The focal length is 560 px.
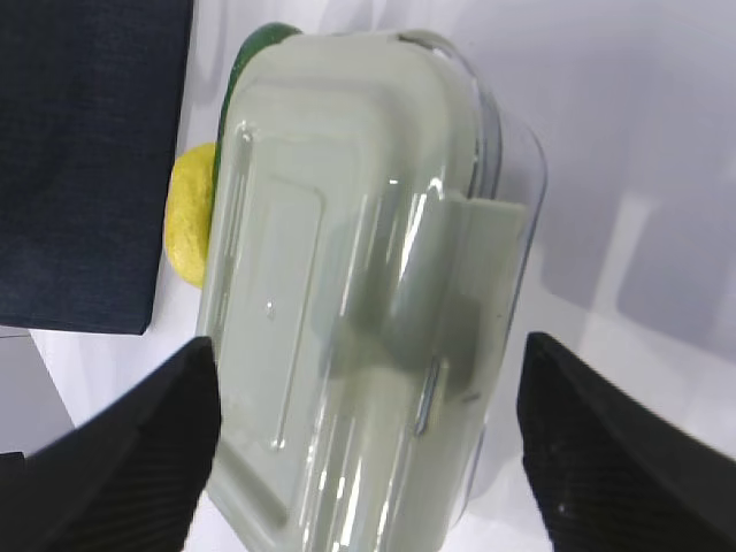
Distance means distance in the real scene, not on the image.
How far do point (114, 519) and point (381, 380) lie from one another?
6.0cm

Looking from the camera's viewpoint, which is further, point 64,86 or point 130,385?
point 130,385

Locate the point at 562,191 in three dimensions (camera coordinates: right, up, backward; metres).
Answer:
(0.050, 0.017, -0.148)

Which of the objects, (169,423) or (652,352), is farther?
(652,352)

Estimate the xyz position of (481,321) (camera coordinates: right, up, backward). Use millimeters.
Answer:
(24, -14, -121)

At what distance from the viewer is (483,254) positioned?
11.7cm

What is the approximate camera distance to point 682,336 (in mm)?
125

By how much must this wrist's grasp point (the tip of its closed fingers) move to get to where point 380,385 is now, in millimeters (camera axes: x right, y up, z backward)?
(3, -3, -2)

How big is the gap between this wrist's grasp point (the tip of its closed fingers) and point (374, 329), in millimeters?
10

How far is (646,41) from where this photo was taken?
13.3 cm

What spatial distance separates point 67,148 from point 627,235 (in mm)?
293

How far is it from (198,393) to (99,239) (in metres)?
0.268

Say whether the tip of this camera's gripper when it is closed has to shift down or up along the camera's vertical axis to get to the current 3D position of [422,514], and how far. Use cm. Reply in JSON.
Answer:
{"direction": "down", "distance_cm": 3.3}

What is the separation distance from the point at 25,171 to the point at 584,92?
0.933 ft

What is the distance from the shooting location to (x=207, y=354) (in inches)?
4.37

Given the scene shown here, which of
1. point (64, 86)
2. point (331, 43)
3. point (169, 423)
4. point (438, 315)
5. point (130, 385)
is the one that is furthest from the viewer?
point (130, 385)

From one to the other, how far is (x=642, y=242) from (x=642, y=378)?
1.25 inches

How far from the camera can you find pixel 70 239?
327mm

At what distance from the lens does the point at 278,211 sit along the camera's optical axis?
0.151m

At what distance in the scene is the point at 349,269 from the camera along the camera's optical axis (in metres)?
0.125

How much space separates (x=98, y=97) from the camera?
1.040 ft

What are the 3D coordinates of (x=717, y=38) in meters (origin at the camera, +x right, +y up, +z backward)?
(0.074, 0.046, -0.121)

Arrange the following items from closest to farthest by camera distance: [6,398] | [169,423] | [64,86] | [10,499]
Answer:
[10,499], [169,423], [64,86], [6,398]

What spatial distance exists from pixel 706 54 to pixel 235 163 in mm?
123

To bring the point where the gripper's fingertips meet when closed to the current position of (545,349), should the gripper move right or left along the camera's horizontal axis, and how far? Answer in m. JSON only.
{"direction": "right", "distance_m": 0.035}

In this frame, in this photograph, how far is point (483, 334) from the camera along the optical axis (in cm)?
12.2

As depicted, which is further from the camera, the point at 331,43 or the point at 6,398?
the point at 6,398
